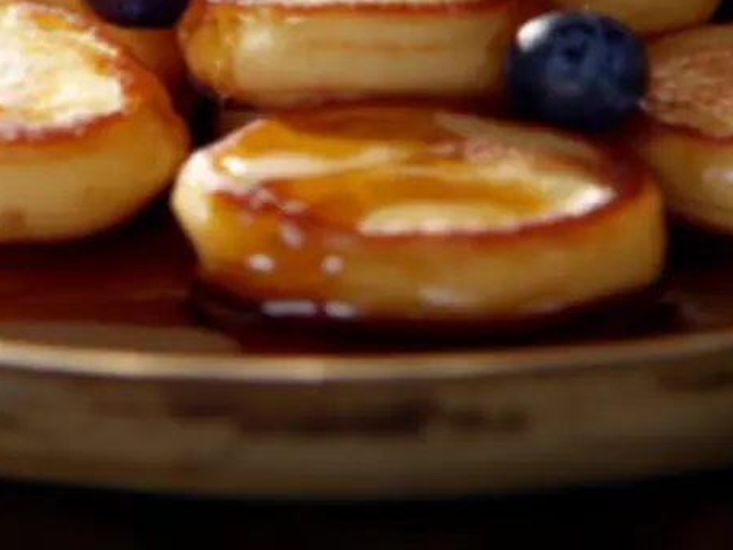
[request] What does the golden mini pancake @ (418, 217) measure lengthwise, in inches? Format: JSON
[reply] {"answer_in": 2}
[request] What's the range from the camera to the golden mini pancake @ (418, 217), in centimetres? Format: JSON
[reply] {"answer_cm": 34}
